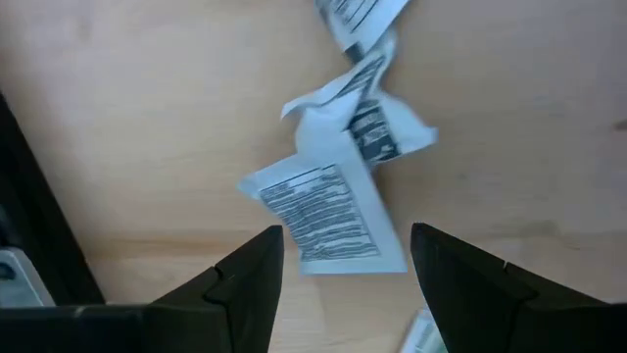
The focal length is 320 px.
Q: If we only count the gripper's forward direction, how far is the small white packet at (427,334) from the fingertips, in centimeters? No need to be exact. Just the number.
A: 1
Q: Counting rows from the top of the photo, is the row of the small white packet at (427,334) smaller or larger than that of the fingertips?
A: larger
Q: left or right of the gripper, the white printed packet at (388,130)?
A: right
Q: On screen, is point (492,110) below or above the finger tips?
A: above
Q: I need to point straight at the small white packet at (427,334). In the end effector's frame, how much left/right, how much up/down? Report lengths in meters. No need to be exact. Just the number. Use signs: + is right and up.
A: 0.04, -0.05
